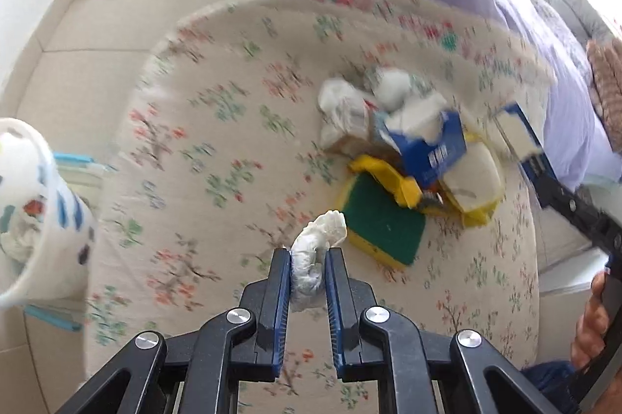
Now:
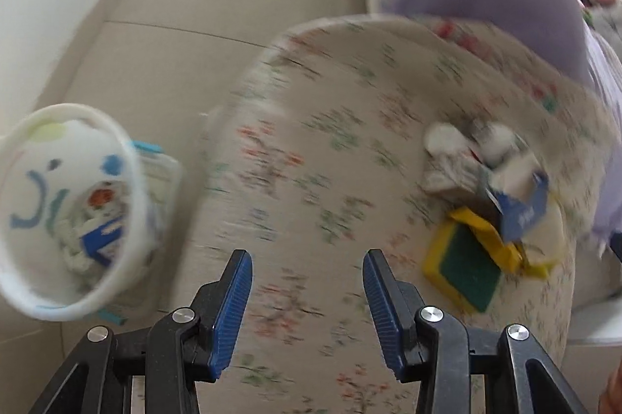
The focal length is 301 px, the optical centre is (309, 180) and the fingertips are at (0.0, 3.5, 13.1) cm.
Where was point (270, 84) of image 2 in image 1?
[157, 73]
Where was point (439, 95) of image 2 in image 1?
[327, 55]
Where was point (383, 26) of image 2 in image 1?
[259, 1]
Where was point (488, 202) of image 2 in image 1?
[383, 144]
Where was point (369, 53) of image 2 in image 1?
[251, 29]
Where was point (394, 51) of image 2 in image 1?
[271, 21]
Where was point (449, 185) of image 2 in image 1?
[339, 135]
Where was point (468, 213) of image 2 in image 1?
[366, 159]
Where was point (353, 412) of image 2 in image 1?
[278, 385]
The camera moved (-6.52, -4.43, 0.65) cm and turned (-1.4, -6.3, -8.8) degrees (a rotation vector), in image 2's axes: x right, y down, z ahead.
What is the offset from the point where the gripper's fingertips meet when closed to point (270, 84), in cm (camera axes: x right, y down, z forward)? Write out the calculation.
In image 1: (157, 73)
Lens distortion: too large to triangulate
Estimated depth ~ 25.5 cm
Right of the camera ~ -3.5 cm
Down from the camera ~ -8.5 cm
From the fingertips = (right, down, depth) - fingertips = (-3.5, -8.5, 25.5) - (0.0, 3.5, 13.1) = (-3.5, -12.0, 12.4) cm
Between the fingers? no
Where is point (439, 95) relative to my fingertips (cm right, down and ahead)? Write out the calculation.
In image 1: (327, 55)
Lens distortion: too large to triangulate
Estimated depth ~ 28.6 cm
Right of the camera ~ 13.6 cm
Down from the camera ~ -8.9 cm
From the fingertips = (right, down, depth) - fingertips = (13.6, -8.9, 28.6) - (0.0, 3.5, 13.1) = (13.6, -12.4, 15.5) cm
Between the fingers? no
